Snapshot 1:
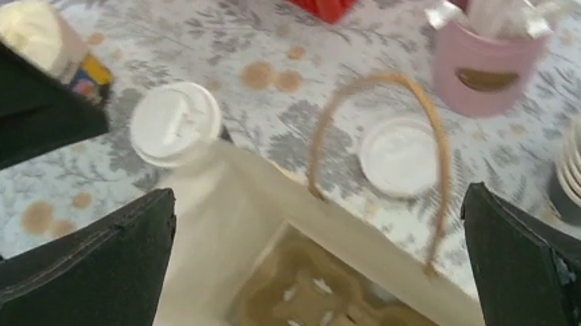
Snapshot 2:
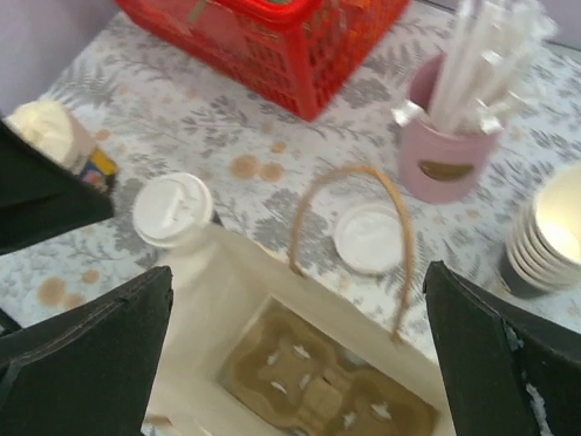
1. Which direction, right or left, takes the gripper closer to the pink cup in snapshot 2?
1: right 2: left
1
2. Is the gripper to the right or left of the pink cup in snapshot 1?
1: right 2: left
2
